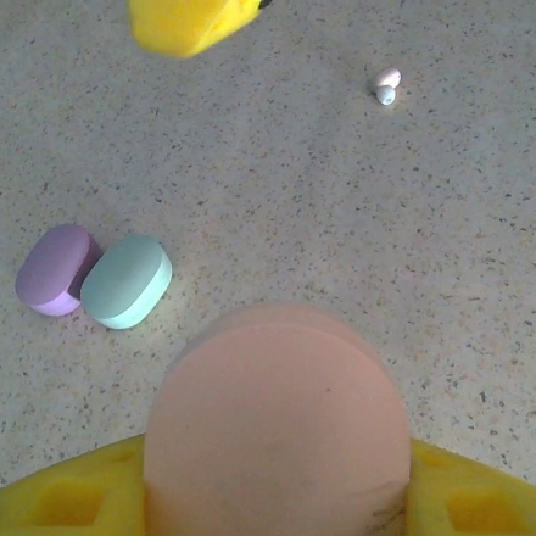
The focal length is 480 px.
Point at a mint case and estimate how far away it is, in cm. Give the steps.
Location: (127, 280)
Endpoints: (97, 322), (157, 242)
Size in pixels = sqrt((157 - 97)**2 + (322 - 242)**2) = 100 px
Real size ~ 5.8 cm
Distance = focal length * real size / size in pixels = 480 * 5.8 / 100 = 27.8 cm
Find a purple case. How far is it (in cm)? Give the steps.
Location: (56, 268)
Endpoints: (38, 312), (77, 224)
Size in pixels = sqrt((77 - 38)**2 + (312 - 224)**2) = 96 px
Real size ~ 6.0 cm
Distance = focal length * real size / size in pixels = 480 * 6.0 / 96 = 30.0 cm
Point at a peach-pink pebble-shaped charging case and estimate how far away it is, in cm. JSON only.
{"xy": [275, 426], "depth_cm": 6.5}
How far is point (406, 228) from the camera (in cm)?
28.6
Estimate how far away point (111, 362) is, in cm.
28.5
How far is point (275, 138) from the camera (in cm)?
33.6
